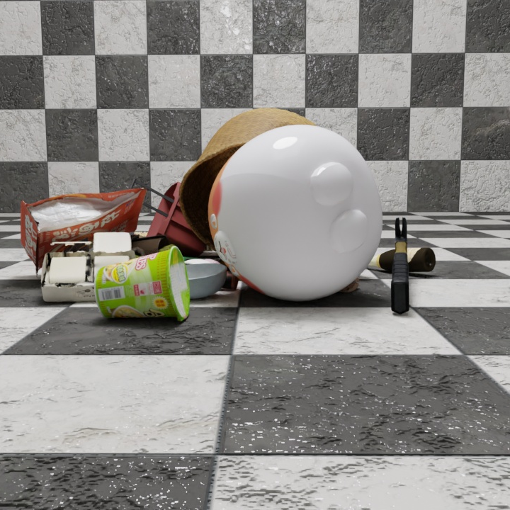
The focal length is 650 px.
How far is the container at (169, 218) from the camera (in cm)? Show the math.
Opposite edges: (135, 179), (202, 252)
Real size across the view ≈ 21.6 cm
Size in the image = √((202 - 135)² + (252 - 179)²) = 99 px
Depth = focal length × real size / size in the image = 650 × 21.6 / 99 = 141.8 cm
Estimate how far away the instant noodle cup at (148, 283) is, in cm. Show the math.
Opposite edges: (95, 283), (189, 283)
Real size across the view ≈ 12.5 cm
Size in the image = 189 - 95 = 94 px
Depth = focal length × real size / size in the image = 650 × 12.5 / 94 = 86.4 cm
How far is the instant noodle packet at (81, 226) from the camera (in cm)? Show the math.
Opposite edges: (20, 237), (139, 216)
Real size across the view ≈ 22.4 cm
Size in the image = √((139 - 20)² + (237 - 216)²) = 121 px
Depth = focal length × real size / size in the image = 650 × 22.4 / 121 = 120.3 cm
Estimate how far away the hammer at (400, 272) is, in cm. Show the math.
Opposite edges: (400, 219), (400, 314)
Real size across the view ≈ 15.2 cm
Size in the image = 314 - 219 = 95 px
Depth = focal length × real size / size in the image = 650 × 15.2 / 95 = 104.0 cm
